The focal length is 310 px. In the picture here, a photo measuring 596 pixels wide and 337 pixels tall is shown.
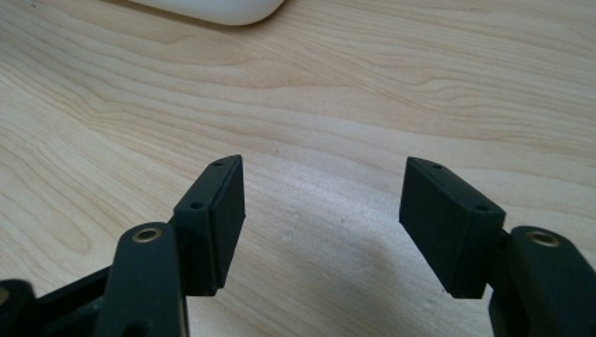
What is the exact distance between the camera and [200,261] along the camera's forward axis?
0.237 ft

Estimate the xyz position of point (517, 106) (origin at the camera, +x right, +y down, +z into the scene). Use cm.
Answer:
(10.9, -3.1, 14.9)

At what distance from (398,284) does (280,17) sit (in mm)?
172

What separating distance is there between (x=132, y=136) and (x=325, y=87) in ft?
0.345

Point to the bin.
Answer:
(212, 10)

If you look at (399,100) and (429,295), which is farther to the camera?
(399,100)

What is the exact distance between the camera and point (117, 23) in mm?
210

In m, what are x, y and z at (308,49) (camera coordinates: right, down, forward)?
(0.007, -0.070, 0.181)

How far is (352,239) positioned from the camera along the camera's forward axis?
0.124 m

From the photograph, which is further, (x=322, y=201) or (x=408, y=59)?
(x=408, y=59)

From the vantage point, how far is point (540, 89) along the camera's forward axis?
153 mm

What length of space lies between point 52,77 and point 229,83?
0.114 m

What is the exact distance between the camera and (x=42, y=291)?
0.123m

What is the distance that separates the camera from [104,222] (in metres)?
0.137

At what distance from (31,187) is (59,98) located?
0.192 feet

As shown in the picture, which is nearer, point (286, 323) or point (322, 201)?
point (286, 323)

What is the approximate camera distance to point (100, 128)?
0.539 ft

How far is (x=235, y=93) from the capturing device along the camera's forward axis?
0.169 metres
